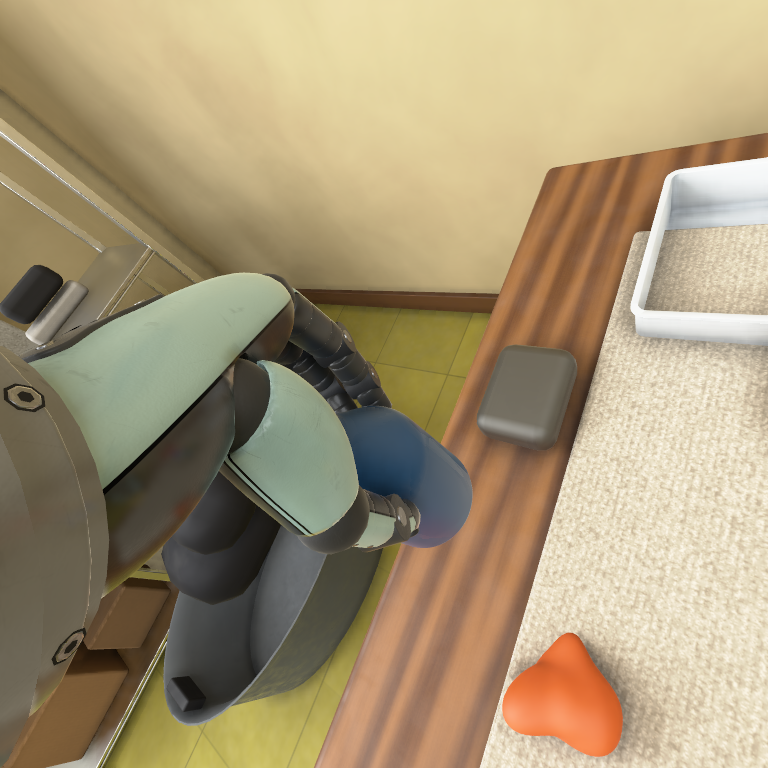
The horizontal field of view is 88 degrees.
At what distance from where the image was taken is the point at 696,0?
58.4 cm

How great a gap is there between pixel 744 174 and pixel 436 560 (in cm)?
55.0

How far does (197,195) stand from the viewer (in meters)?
1.65

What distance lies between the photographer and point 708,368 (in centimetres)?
40.0

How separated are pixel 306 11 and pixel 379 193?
0.46m

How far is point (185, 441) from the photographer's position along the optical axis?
0.217 ft

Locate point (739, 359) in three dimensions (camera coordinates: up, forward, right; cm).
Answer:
(2.4, 39.0, 34.8)

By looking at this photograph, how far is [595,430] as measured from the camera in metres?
0.42

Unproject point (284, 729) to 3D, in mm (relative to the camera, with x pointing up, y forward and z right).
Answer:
(-1021, 1178, -294)

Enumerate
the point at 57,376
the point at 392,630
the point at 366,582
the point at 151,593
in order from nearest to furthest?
the point at 57,376 < the point at 392,630 < the point at 366,582 < the point at 151,593

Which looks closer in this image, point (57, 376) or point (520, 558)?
point (57, 376)

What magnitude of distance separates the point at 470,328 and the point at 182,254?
163.1 cm

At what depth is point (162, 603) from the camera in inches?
60.96

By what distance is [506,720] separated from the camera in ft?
1.06

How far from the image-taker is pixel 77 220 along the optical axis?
1787 mm

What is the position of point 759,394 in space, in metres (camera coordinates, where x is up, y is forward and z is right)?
(-0.010, 0.369, 0.348)

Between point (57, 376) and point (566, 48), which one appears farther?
point (566, 48)

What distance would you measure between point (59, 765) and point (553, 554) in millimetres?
2100

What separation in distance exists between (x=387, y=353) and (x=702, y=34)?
124.2 cm

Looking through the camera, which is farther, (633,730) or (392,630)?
(392,630)

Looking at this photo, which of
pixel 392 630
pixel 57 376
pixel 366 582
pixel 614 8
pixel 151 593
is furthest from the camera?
pixel 151 593

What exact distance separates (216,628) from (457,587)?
1.19 m

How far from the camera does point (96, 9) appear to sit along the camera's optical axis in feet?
3.38
